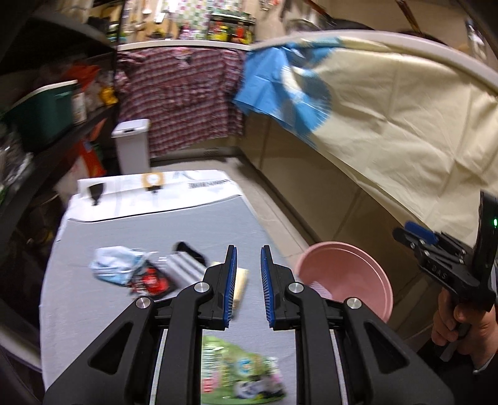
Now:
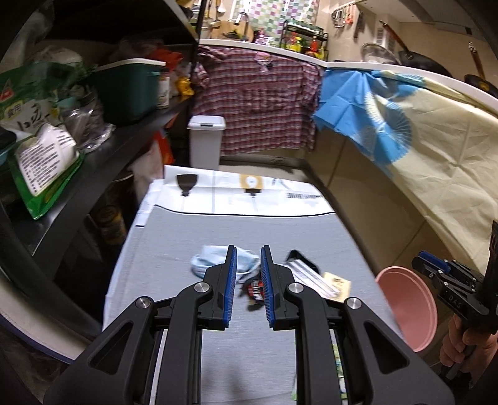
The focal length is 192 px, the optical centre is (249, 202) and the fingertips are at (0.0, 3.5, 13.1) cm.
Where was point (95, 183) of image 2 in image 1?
[14, 211]
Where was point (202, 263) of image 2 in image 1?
[98, 265]
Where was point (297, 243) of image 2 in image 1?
[193, 234]
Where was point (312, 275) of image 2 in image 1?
[194, 267]
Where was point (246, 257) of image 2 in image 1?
[129, 255]
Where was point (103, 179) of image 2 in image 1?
[20, 206]
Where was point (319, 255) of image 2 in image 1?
[215, 243]
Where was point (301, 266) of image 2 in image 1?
[184, 259]
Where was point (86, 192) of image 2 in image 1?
[8, 220]
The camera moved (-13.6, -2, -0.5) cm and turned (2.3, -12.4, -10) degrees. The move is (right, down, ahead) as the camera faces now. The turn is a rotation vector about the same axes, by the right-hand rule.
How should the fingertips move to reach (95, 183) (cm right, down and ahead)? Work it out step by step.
Same point in image 1: (14, 211)
Lens distortion: too large to triangulate
Depth ≈ 20.4 cm
Right of the camera ≈ -21.7 cm
Down from the camera ≈ -2.7 cm
From the fingertips = (right, down, depth) - fingertips = (-21.7, -2.7, 20.4) - (0.0, 3.5, 13.1) = (-21.7, -6.2, 7.3) cm
Between the fingers? no
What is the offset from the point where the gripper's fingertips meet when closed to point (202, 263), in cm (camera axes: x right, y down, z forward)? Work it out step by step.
Same point in image 1: (98, 265)
Lens distortion: too large to triangulate
Depth ≈ 27.7 cm
Right of the camera ≈ -7.1 cm
Down from the camera ≈ 9.2 cm
From the fingertips = (right, down, depth) - fingertips = (-7.1, 9.2, 27.7) - (0.0, 3.5, 13.1) = (-7.1, 5.7, 14.6) cm
Between the fingers? no
